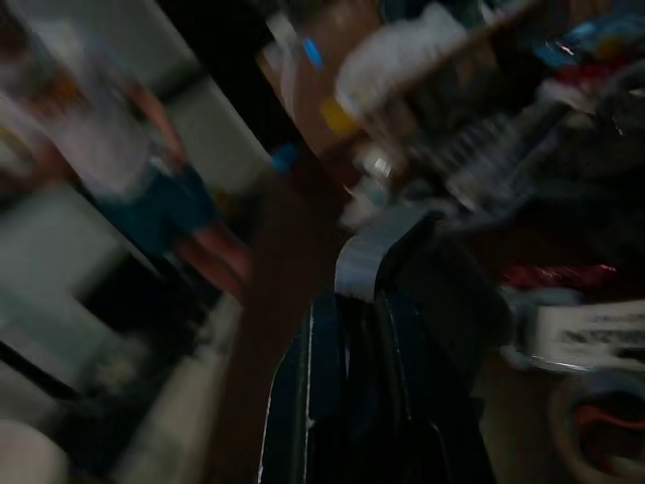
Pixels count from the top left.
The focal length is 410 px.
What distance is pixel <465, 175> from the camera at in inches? 13.9 inches
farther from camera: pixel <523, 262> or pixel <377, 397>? pixel <523, 262>
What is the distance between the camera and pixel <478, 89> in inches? 15.0 inches
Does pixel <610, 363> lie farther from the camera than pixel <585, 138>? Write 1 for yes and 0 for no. 0
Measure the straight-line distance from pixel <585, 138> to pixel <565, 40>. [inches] 7.8 inches
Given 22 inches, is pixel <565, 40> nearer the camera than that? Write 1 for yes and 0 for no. 1
